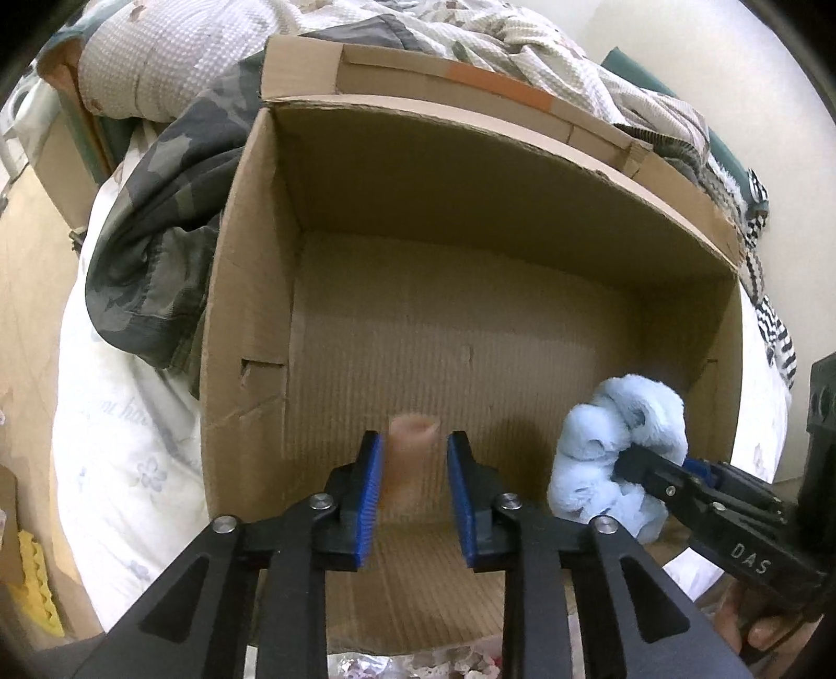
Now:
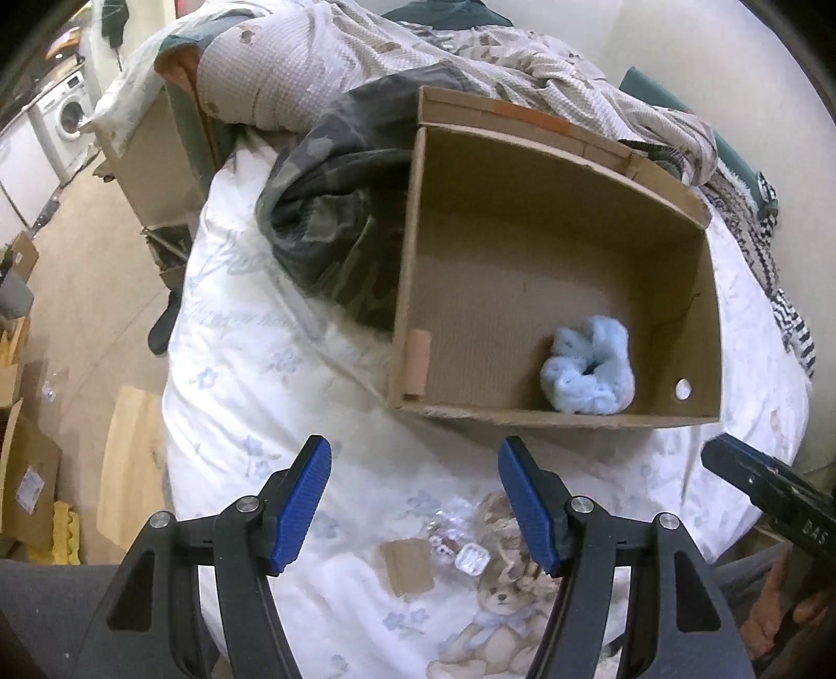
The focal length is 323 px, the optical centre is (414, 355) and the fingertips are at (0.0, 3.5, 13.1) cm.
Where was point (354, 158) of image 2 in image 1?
[222, 161]
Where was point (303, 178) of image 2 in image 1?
[143, 208]
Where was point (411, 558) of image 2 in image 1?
out of view
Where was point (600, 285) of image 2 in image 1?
[585, 339]
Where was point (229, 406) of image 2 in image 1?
[108, 523]
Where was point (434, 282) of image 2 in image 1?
[329, 357]
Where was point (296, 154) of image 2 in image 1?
[137, 171]
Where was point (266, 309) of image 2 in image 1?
[127, 395]
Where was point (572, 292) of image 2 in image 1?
[546, 352]
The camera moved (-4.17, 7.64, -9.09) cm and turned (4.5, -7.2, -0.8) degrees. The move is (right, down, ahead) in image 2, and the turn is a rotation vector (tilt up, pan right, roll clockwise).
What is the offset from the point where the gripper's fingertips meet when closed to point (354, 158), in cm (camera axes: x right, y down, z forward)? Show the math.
Match in image 1: (222, 161)
Lens distortion: too large to triangulate
Estimated depth ≈ 26.3 cm
Right of the camera ≈ -5.7 cm
Down from the camera ≈ -18.8 cm
Offset = (right, down, depth) - fingertips = (-5.7, -18.8, 26.3) - (0.0, 3.5, 13.1) = (-5.7, -22.3, 13.2) cm
Between the fingers? no
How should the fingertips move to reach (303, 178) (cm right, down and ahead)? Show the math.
Match in image 1: (143, 208)
Lens distortion: too large to triangulate
Estimated depth ≈ 23.7 cm
Right of the camera ≈ -9.6 cm
Down from the camera ≈ -15.3 cm
Offset = (right, down, depth) - fingertips = (-9.6, -15.3, 23.7) - (0.0, 3.5, 13.1) = (-9.6, -18.8, 10.6) cm
Between the fingers? no
